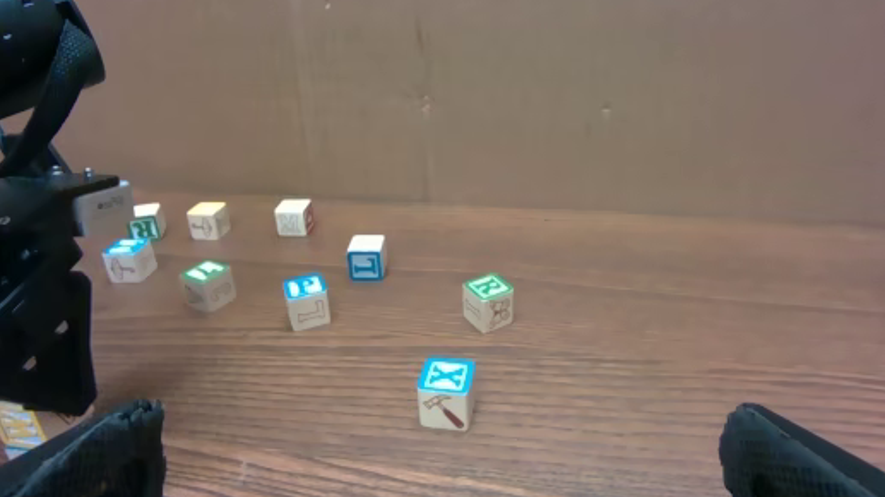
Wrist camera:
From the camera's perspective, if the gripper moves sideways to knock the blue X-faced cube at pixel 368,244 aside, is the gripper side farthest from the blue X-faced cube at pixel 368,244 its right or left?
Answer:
right
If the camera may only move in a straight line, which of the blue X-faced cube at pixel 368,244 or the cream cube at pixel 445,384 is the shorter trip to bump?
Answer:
the cream cube
